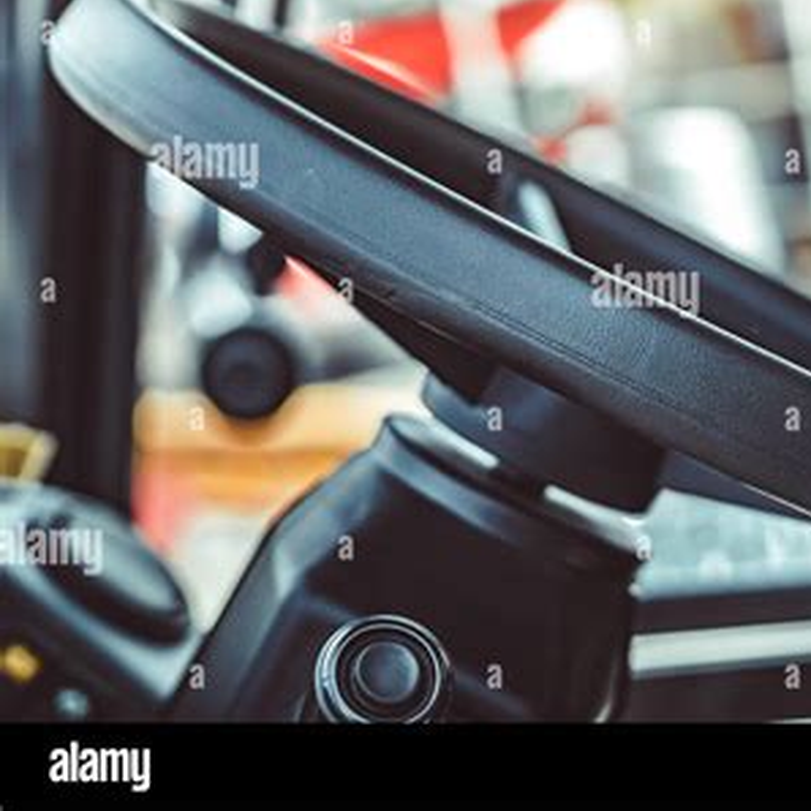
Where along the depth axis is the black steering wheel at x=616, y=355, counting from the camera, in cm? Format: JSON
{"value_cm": 72.1}

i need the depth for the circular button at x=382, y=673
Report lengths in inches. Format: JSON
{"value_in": 32.0}

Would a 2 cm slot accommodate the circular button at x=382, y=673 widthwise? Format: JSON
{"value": false}

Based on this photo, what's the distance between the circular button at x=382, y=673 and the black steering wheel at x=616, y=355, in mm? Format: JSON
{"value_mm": 145}

